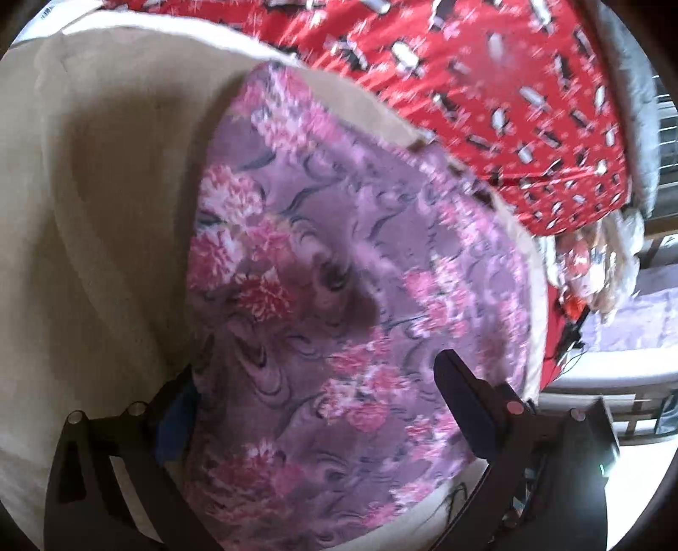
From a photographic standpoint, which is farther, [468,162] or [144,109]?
[468,162]

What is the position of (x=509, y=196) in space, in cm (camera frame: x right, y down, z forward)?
(33.3, -14.7, 37.6)

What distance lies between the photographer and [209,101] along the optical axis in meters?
0.09

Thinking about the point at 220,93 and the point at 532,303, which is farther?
the point at 532,303

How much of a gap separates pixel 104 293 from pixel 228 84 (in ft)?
0.36

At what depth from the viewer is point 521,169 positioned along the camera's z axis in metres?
0.30

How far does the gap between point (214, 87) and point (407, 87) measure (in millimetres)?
222

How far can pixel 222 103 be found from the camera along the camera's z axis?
9.7 centimetres

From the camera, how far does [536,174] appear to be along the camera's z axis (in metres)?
0.29

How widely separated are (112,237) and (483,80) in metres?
0.33

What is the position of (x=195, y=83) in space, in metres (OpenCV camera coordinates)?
(-0.063, -0.093, 0.088)

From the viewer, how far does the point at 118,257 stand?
73mm

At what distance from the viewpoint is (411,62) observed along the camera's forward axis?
18.5 centimetres

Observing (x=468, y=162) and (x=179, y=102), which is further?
(x=468, y=162)

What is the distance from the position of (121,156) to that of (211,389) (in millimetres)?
99

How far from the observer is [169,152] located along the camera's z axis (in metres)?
0.08

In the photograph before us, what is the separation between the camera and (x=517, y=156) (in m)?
0.28

